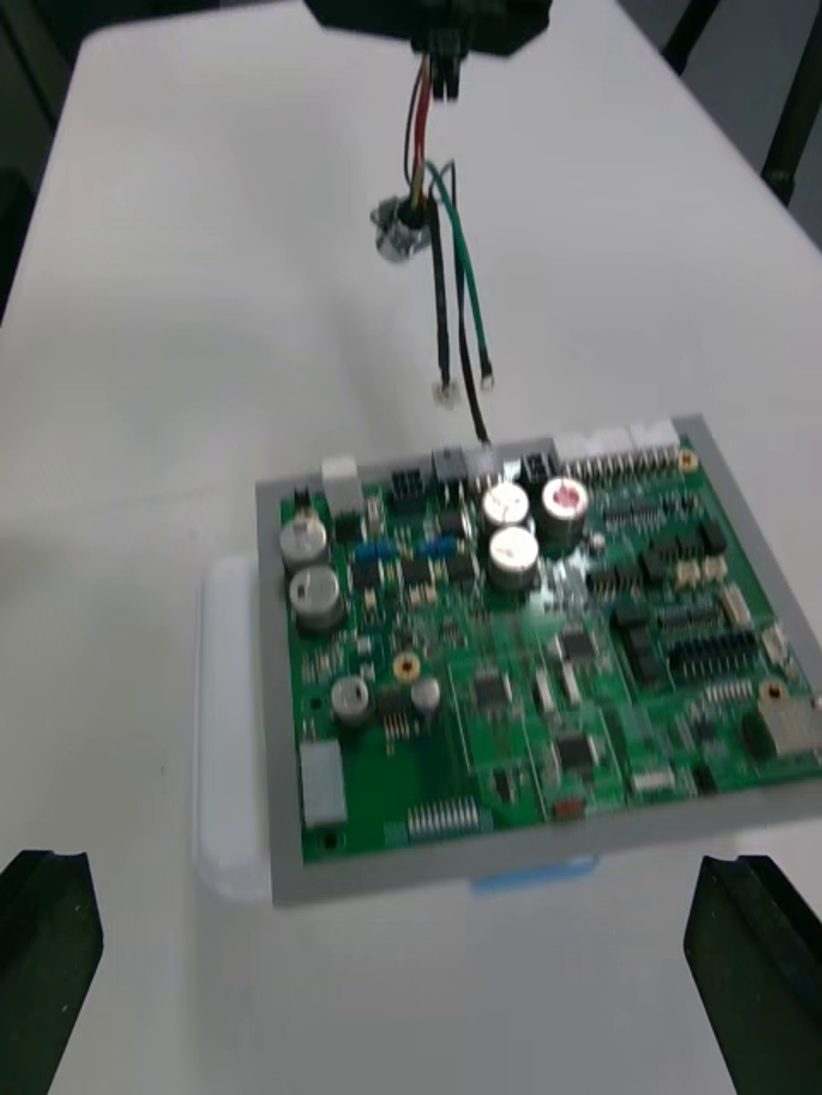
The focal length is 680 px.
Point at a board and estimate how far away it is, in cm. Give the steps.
Pixel: (651, 647)
Opposite edges: (290, 671), (768, 597)
Size in pixels = sqrt((768 - 290)**2 + (671 - 597)**2) = 484 px
Actual size ~ 17.0 cm
Distance from the camera = focal length * actual size / size in pixels = 680 * 17.0 / 484 = 23.9 cm
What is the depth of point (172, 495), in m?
0.47
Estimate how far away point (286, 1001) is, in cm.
30.8
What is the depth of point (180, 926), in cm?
32.6
